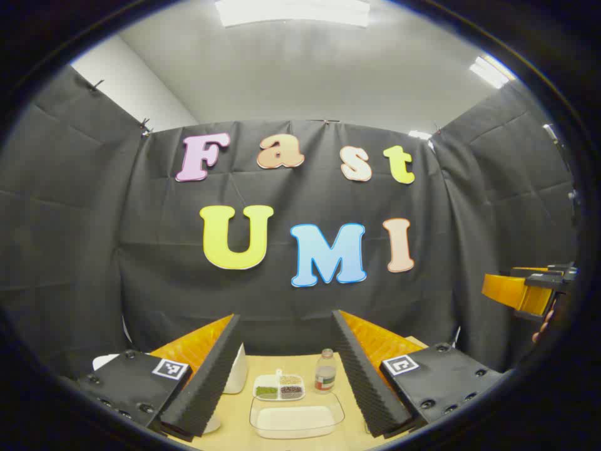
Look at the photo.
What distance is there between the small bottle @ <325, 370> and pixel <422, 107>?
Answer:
Approximately 340.2 cm
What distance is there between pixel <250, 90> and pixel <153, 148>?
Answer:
Approximately 194.4 cm
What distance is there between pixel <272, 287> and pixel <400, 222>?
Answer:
Approximately 79.6 cm
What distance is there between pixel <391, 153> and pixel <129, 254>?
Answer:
Approximately 169.7 cm
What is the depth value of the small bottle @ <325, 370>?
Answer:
Approximately 41.5 cm
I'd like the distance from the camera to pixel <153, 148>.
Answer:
Approximately 96.2 cm
